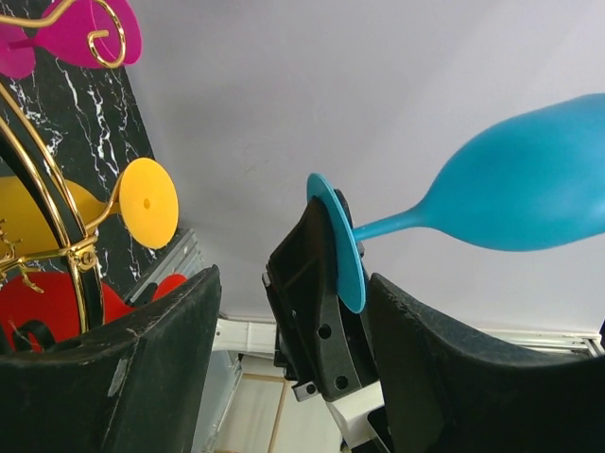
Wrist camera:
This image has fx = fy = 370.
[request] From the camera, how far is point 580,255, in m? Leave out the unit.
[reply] 0.736
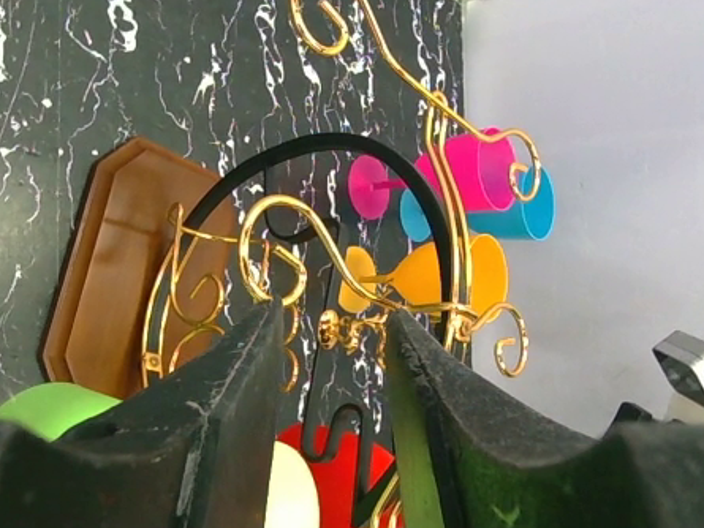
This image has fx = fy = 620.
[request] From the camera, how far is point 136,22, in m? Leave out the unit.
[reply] 0.496
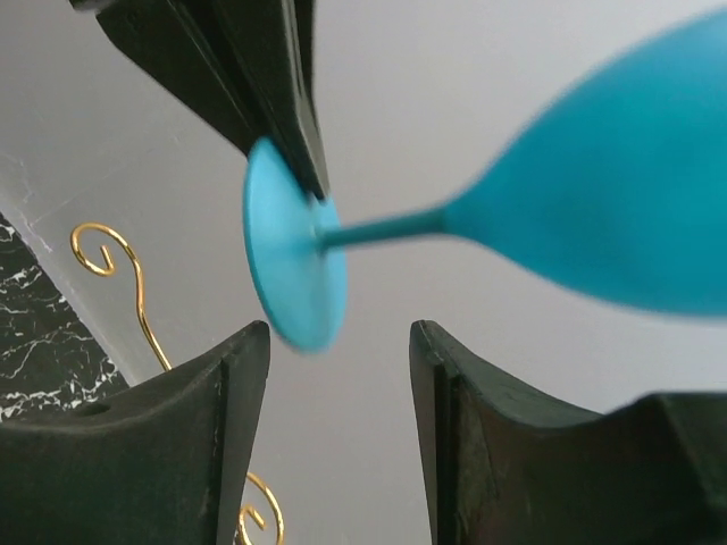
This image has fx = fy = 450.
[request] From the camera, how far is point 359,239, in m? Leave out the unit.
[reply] 0.146
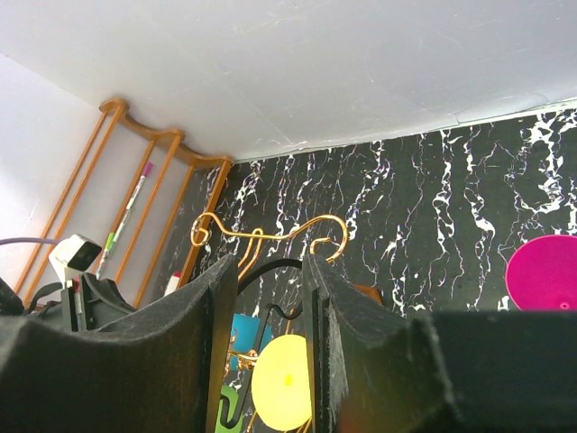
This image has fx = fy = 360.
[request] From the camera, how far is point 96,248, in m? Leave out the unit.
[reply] 0.495
